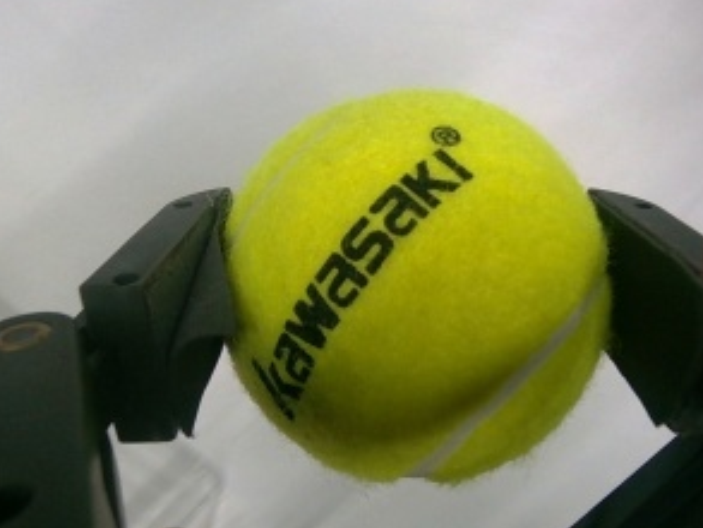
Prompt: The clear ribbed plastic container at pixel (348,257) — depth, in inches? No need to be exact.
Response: I'd need a view that shows the clear ribbed plastic container, and this one doesn't.

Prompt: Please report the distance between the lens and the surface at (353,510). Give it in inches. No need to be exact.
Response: Roughly 9 inches from the viewpoint.

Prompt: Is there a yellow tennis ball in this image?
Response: yep

